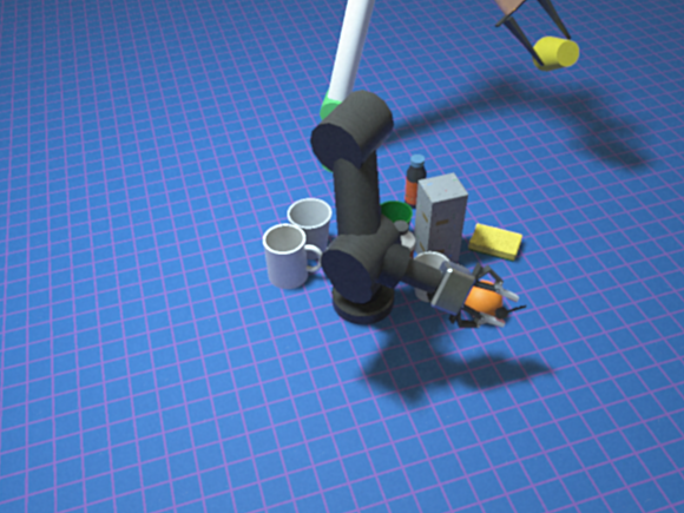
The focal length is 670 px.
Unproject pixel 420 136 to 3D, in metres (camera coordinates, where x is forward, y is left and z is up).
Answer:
(1.737, -0.201, 0.309)

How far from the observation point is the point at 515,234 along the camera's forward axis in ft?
4.734

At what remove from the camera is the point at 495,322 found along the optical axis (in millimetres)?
1140

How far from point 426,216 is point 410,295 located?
0.535ft

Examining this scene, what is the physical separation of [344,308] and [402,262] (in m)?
0.259

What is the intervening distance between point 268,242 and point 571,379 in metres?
0.632

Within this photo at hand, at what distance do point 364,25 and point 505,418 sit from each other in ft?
2.670

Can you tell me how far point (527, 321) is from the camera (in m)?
1.311

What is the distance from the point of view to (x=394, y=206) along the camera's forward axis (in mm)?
1440

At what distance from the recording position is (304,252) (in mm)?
1346

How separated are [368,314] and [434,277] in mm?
228

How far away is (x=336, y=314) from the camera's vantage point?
1331mm

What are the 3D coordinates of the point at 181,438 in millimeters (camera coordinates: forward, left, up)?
(1144, 278, -315)

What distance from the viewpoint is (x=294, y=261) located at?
1.327 metres

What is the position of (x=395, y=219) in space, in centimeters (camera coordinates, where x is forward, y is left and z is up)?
(146.0, -11.6, 7.9)

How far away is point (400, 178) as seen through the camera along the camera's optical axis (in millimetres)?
1620

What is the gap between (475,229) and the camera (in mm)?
1455
